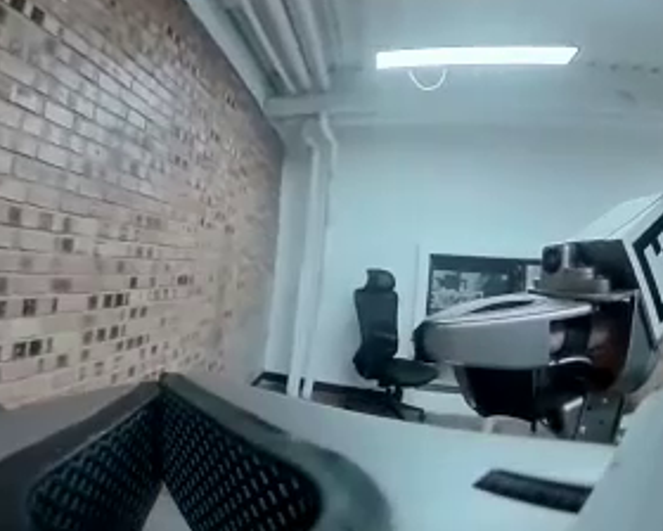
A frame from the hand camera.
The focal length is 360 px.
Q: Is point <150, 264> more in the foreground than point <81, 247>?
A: No
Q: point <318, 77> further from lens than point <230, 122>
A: Yes
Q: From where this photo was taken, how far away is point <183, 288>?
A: Point <183, 288> sits 161 cm from the camera.
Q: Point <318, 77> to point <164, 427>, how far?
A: From point <318, 77> to point <164, 427> it is 279 cm.
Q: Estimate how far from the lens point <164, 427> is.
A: The range from the camera to point <164, 427> is 10 cm.
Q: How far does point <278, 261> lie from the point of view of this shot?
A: The camera sees point <278, 261> at a depth of 349 cm.
